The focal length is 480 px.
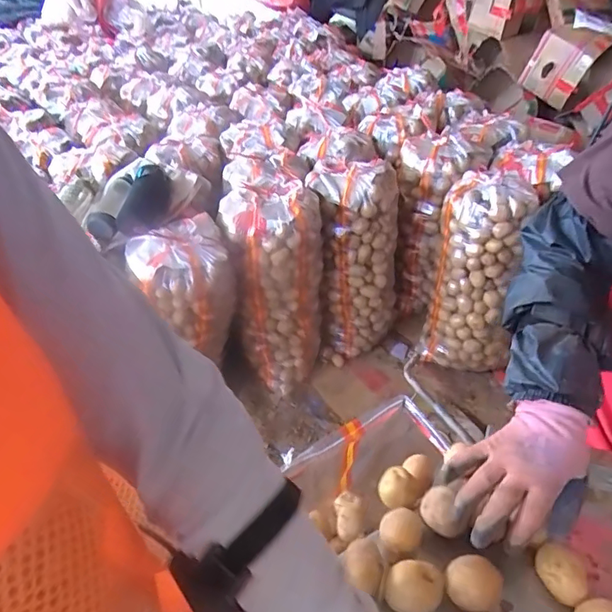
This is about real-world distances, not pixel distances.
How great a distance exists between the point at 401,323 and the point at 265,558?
1484 mm

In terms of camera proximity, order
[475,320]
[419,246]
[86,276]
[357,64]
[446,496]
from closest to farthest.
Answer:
[86,276], [446,496], [475,320], [419,246], [357,64]

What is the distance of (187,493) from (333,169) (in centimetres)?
121.1

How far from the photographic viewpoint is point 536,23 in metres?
2.176

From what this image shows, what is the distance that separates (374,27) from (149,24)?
1157 mm

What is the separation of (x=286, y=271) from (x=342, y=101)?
83.4 cm

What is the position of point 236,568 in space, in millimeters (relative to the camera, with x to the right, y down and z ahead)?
(-46, 174, 318)

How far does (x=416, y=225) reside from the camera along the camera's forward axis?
1.579m

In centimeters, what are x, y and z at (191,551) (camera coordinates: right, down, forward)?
(-8.0, 17.2, 33.5)

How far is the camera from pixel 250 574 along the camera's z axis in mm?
316

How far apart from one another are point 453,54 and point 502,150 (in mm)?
1091

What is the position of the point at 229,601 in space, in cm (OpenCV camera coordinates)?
(-5.3, 20.6, 33.4)

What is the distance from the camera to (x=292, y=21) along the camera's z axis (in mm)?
2359

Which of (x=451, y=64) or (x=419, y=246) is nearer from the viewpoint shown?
(x=419, y=246)

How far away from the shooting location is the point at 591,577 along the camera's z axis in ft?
1.643

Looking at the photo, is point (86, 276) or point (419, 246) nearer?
point (86, 276)

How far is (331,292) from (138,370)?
4.127 ft

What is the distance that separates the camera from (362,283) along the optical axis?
1.491 meters

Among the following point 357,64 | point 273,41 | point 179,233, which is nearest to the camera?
point 179,233

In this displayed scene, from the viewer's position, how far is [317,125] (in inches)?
63.13

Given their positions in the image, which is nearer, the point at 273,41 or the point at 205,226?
the point at 205,226

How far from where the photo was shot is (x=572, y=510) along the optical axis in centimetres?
47.7

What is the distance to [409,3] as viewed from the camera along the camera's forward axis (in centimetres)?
206.6
